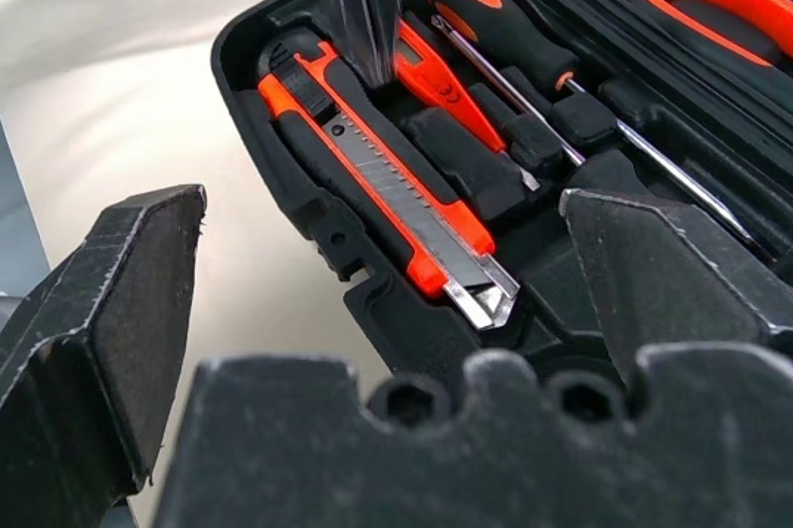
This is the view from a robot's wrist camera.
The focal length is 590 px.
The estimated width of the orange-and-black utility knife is 3.1 centimetres.
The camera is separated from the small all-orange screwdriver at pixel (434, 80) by 23.0 centimetres.
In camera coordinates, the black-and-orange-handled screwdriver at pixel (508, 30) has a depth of 23.8 centimetres.
